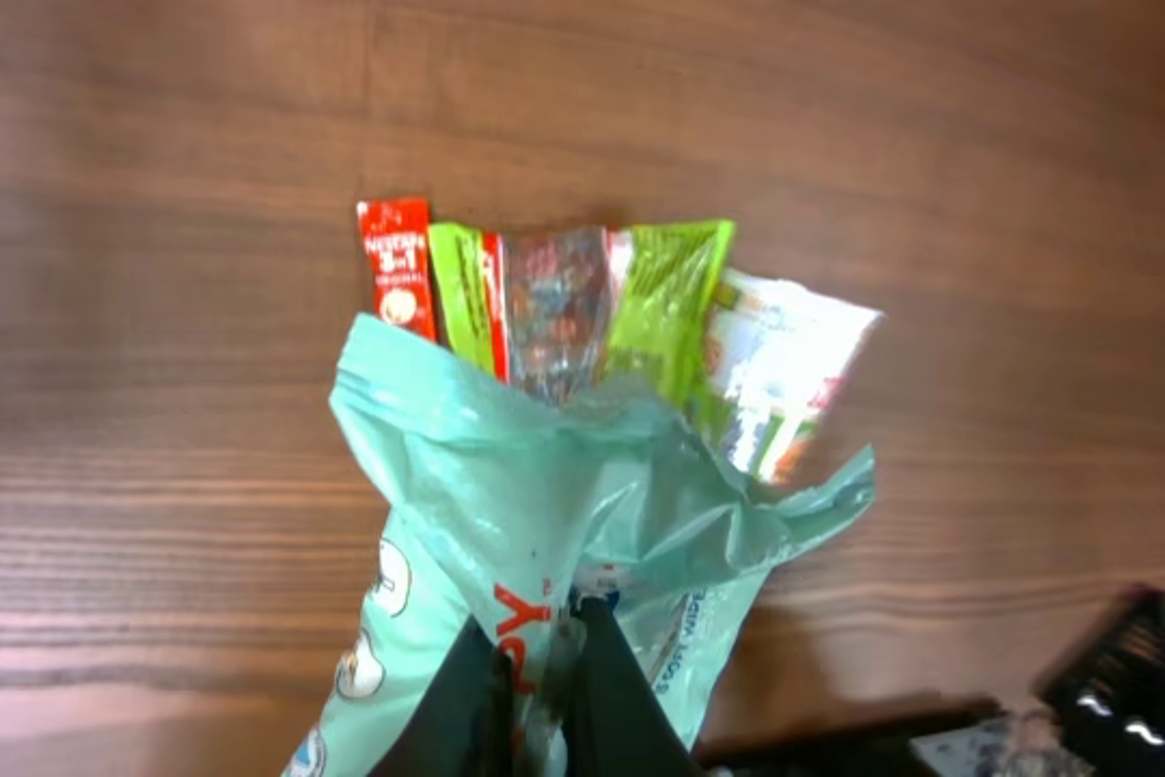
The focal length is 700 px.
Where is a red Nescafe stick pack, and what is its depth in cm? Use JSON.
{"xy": [393, 219], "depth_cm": 35.6}
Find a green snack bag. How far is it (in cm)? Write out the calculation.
Location: (669, 255)
Edges: (635, 372), (674, 224)
Apparent size = sqrt((674 - 635)^2 + (372 - 224)^2) = 153 px
True size: about 8.9 cm
Distance from the camera = focal length * true size / apparent size = 700 * 8.9 / 153 = 40.7 cm
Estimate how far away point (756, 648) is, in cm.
50.2
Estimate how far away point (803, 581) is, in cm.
50.2
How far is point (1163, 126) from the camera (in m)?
0.522
